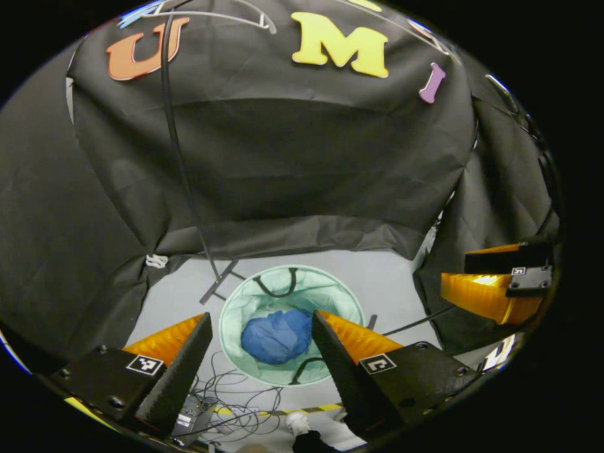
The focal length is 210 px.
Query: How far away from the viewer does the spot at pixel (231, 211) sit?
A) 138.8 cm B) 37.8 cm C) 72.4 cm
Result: C) 72.4 cm
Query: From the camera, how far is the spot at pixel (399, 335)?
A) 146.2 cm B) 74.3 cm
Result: B) 74.3 cm
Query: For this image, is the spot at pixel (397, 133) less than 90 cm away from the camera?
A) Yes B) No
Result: A) Yes
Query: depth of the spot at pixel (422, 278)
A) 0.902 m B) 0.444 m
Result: A) 0.902 m
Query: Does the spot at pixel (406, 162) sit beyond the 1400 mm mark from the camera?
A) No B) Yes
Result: A) No
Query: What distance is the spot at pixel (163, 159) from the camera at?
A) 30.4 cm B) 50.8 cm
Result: B) 50.8 cm
